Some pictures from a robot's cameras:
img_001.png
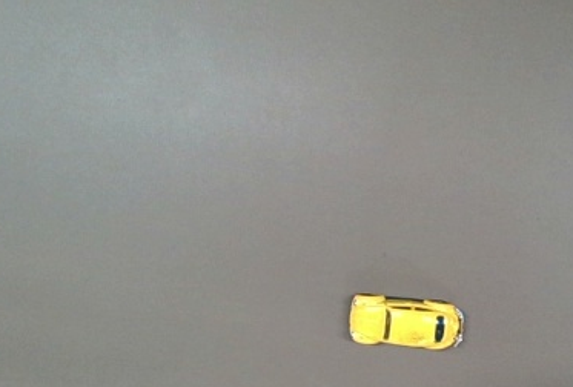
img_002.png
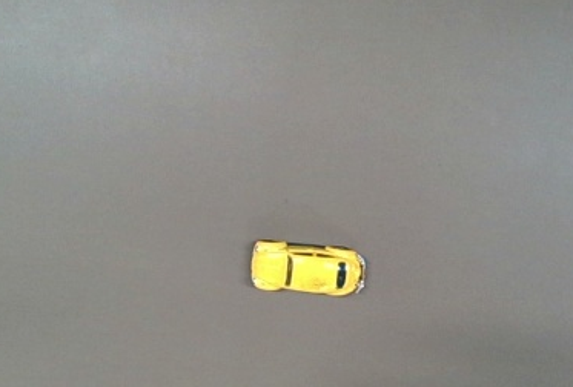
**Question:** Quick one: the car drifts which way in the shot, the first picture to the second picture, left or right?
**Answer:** left

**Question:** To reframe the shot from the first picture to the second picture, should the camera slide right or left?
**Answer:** right

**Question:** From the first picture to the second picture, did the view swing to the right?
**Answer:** yes

